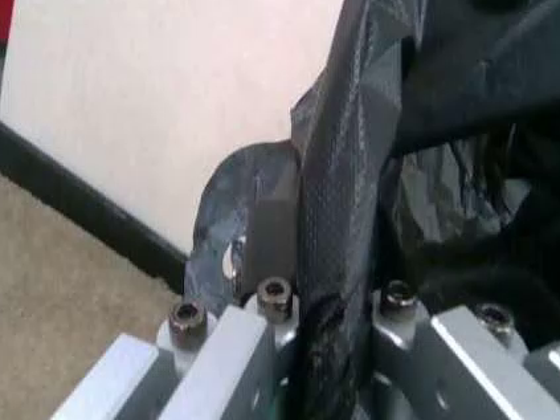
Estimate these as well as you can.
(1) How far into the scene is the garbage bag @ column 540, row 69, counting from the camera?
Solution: 11.1 centimetres
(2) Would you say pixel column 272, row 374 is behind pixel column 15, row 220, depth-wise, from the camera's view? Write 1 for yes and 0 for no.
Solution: 0
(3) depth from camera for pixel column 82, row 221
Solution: 58.6 centimetres
